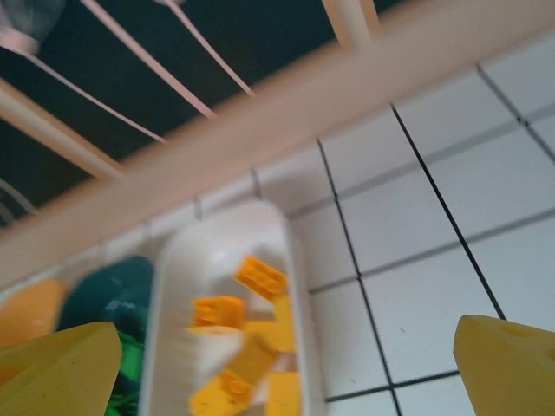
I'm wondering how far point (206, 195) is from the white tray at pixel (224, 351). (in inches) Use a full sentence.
The direct distance between the white tray at pixel (224, 351) and point (206, 195) works out to 9.1 in.
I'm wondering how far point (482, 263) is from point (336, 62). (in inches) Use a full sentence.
The direct distance between point (336, 62) and point (482, 263) works out to 9.7 in.
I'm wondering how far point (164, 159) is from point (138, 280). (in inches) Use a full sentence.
The direct distance between point (138, 280) and point (164, 159) works out to 6.4 in.
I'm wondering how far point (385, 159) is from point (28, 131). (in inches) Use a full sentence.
The direct distance between point (28, 131) and point (385, 159) works out to 16.1 in.
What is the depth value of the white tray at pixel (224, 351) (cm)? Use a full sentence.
The range from the camera to the white tray at pixel (224, 351) is 36.0 cm.
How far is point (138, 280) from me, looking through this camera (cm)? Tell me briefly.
Looking through the camera, point (138, 280) is about 44.3 cm away.
